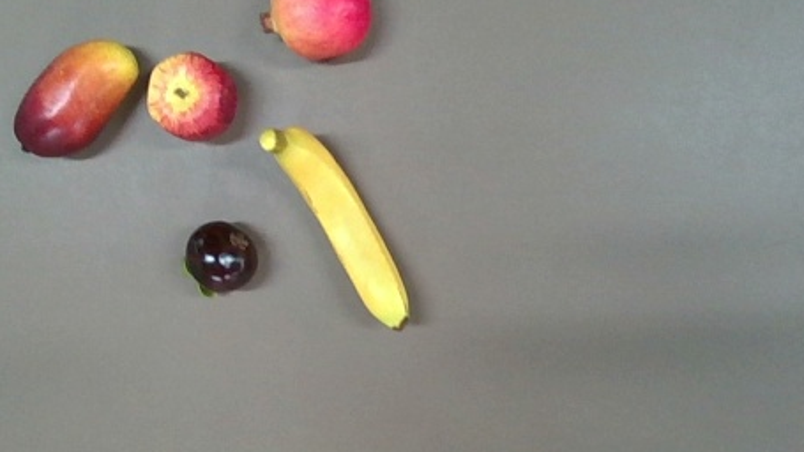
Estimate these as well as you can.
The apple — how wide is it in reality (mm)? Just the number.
70
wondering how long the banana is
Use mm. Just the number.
180
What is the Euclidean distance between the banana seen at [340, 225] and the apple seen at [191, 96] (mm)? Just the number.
154
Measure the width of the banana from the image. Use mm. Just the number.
40
